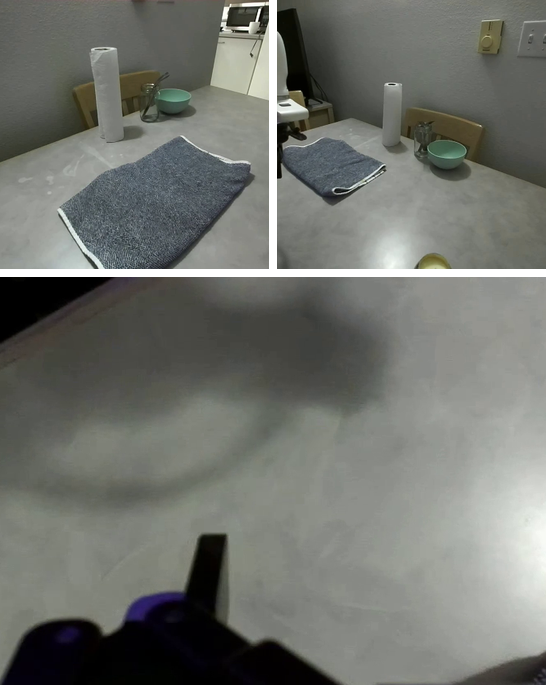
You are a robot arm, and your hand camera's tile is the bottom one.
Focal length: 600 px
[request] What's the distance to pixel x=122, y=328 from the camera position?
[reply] ~0.282 m
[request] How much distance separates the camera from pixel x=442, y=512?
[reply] ~0.279 m
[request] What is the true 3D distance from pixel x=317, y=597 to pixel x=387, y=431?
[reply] ~0.089 m
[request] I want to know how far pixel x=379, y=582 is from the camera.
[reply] ~0.290 m
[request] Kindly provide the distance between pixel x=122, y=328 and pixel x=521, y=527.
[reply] ~0.207 m
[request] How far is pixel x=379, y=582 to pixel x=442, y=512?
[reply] ~0.046 m
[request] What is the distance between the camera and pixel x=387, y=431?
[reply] ~0.275 m
